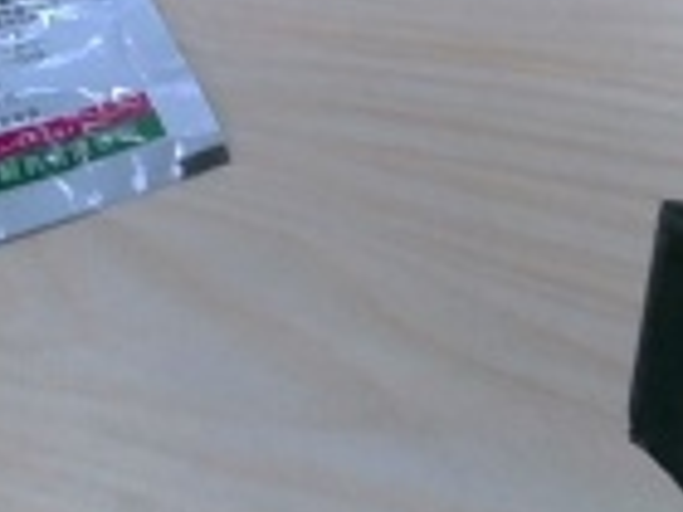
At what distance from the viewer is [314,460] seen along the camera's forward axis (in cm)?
18.1

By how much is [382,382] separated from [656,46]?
0.094 meters

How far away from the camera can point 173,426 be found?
7.23 inches

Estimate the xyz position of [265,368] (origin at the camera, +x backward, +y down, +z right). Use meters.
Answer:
(-0.189, 0.020, -0.014)

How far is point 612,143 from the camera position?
0.215 meters

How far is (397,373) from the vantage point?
18.9cm

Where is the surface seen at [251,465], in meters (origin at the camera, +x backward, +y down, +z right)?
(-0.180, 0.035, -0.016)

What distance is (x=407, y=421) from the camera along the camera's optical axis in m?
0.185

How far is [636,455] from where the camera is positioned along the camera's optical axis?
182 millimetres

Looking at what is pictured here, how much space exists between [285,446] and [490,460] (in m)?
0.033

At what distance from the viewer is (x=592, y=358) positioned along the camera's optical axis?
191mm

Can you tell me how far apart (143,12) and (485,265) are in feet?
0.302

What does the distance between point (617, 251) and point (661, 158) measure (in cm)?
2.3

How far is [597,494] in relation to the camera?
17.9 centimetres

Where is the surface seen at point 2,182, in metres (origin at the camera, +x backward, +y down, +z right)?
(-0.204, -0.014, -0.068)

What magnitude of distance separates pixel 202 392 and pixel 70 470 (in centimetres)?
2.6

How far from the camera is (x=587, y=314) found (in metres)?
0.195
